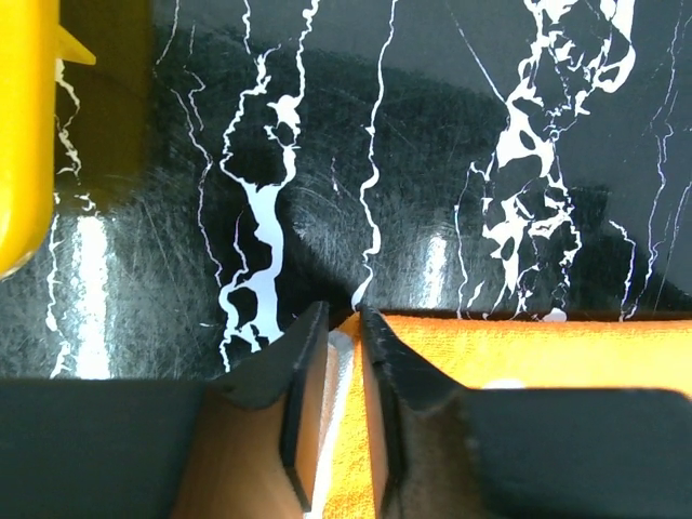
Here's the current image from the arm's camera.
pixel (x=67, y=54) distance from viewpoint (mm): 99
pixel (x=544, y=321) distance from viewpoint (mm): 186
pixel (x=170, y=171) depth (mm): 128
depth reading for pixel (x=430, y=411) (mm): 42
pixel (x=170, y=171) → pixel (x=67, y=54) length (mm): 38
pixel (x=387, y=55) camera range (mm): 139
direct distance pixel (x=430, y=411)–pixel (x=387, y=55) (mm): 129
